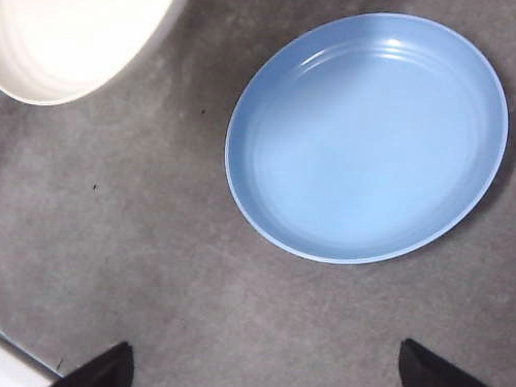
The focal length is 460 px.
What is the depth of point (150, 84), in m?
0.445
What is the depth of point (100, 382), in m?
0.101
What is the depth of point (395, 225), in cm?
32.4
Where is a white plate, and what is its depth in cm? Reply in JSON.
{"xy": [62, 45], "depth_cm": 33.6}
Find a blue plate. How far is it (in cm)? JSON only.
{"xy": [367, 138], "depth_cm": 35.4}
